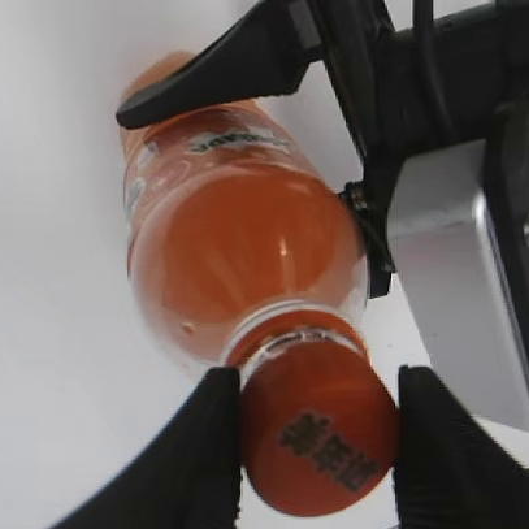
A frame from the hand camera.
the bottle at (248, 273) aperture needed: 53 mm.
